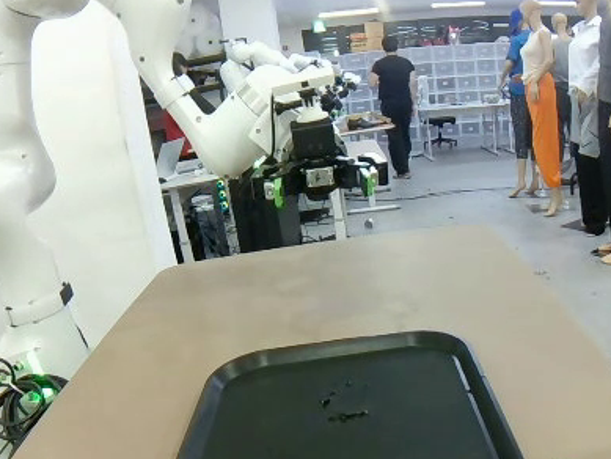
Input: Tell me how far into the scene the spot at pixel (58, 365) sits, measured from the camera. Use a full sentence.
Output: As far as I can tell, the spot at pixel (58, 365) is 0.85 meters from the camera.
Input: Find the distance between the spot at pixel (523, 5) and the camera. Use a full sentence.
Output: The camera sees the spot at pixel (523, 5) at a depth of 4.33 meters.
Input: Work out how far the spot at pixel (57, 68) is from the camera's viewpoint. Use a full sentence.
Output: Measured from the camera, the spot at pixel (57, 68) is 1.82 meters away.
